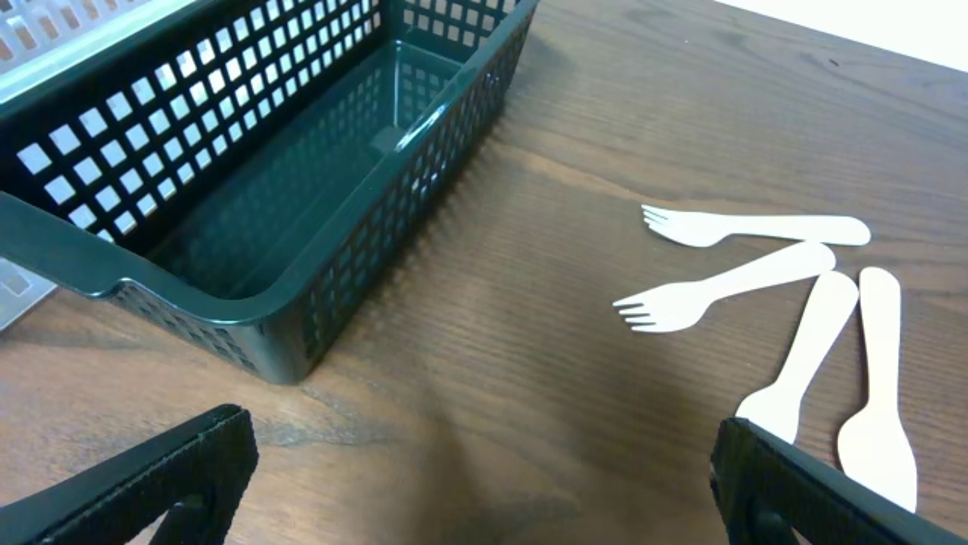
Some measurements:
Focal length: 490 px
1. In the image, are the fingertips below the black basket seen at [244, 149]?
Yes.
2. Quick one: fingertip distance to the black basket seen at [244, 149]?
The straight-line distance between the gripper tips and the black basket seen at [244, 149] is 9.7 in.
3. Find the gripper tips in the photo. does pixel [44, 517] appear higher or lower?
In the photo, pixel [44, 517] appears lower than the gripper tips.
